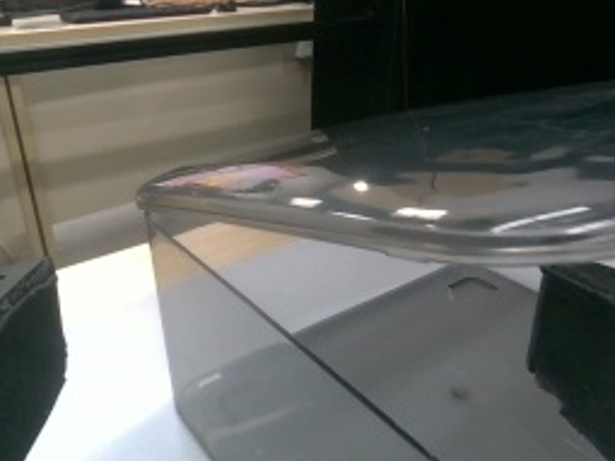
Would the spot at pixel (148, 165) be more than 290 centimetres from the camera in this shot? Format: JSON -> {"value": false}
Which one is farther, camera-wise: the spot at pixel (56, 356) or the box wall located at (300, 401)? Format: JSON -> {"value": "box wall located at (300, 401)"}
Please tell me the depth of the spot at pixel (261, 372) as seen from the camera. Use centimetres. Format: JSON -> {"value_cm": 14.6}
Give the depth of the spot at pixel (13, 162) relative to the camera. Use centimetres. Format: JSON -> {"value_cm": 122.3}
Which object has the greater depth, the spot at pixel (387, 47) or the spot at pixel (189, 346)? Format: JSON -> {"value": "spot at pixel (387, 47)"}
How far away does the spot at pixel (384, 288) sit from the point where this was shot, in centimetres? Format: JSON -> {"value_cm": 32.5}
